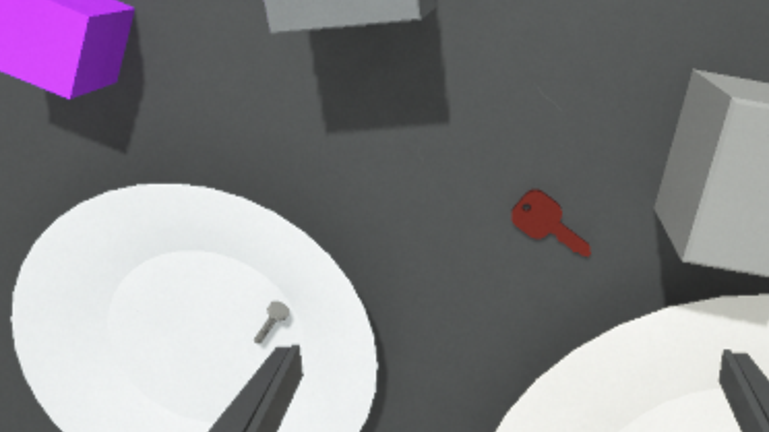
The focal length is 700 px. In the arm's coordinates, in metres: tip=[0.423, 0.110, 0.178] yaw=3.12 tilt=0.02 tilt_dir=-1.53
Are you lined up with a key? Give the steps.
Key: at (546, 220)
Spot straight below the gripper: (510, 158)
Offset right in the picture: about 0.015 m
Offset up in the picture: about -0.026 m
Picture right, in the arm's axes = (cos(yaw), sin(yaw)) = (cos(3.12), sin(3.12)) = (-1.000, 0.022)
Picture up, in the arm's axes = (-sin(yaw), cos(yaw)) = (-0.022, -1.000)
Move = offset right * picture right + offset up * picture up = 0.015 * (-1.000, 0.022) + (-0.026) * (-0.022, -1.000) = (-0.014, 0.026) m
Goal = tip + move = (0.423, 0.110) + (-0.014, 0.026) = (0.409, 0.136) m
Length of the move = sqrt((-0.014)^2 + 0.026^2) = 0.030 m
Lined up (within 0.02 m)? 0.030 >= 0.02, so no
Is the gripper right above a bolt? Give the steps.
Bolt: at (275, 315)
Spot straight below the gripper: (510, 158)
Offset right in the picture: about -0.103 m
Offset up in the picture: about -0.067 m
Picture right, in the arm's axes = (cos(yaw), sin(yaw)) = (cos(3.12), sin(3.12)) = (-1.000, 0.022)
Picture up, in the arm's axes = (-sin(yaw), cos(yaw)) = (-0.022, -1.000)
Move = offset right * picture right + offset up * picture up = -0.103 * (-1.000, 0.022) + (-0.067) * (-0.022, -1.000) = (0.104, 0.065) m
Goal = tip + move = (0.423, 0.110) + (0.104, 0.065) = (0.527, 0.175) m
Length of the move = sqrt(0.104^2 + 0.065^2) = 0.123 m
Lined up (within 0.02 m)? 0.123 >= 0.02, so no
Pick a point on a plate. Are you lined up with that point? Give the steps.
Plate: at (182, 329)
Spot straight below the gripper: (510, 158)
Offset right in the picture: about -0.149 m
Offset up in the picture: about -0.080 m
Picture right, in the arm's axes = (cos(yaw), sin(yaw)) = (cos(3.12), sin(3.12)) = (-1.000, 0.022)
Picture up, in the arm's axes = (-sin(yaw), cos(yaw)) = (-0.022, -1.000)
Move = offset right * picture right + offset up * picture up = -0.149 * (-1.000, 0.022) + (-0.080) * (-0.022, -1.000) = (0.151, 0.077) m
Goal = tip + move = (0.423, 0.110) + (0.151, 0.077) = (0.574, 0.187) m
Length of the move = sqrt(0.151^2 + 0.077^2) = 0.169 m
Lined up (within 0.02 m)? 0.169 >= 0.02, so no
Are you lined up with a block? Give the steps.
Block: at (749, 174)
Spot straight below the gripper: (510, 158)
Offset right in the picture: about 0.079 m
Offset up in the picture: about 0.012 m (measured parallel to the ground, though from here the point appears below the landing spot)
Picture right, in the arm's axes = (cos(yaw), sin(yaw)) = (cos(3.12), sin(3.12)) = (-1.000, 0.022)
Picture up, in the arm's axes = (-sin(yaw), cos(yaw)) = (-0.022, -1.000)
Move = offset right * picture right + offset up * picture up = 0.079 * (-1.000, 0.022) + 0.012 * (-0.022, -1.000) = (-0.079, -0.010) m
Goal = tip + move = (0.423, 0.110) + (-0.079, -0.010) = (0.344, 0.100) m
Length of the move = sqrt((-0.079)^2 + (-0.010)^2) = 0.080 m
Lined up (within 0.02 m)? 0.080 >= 0.02, so no
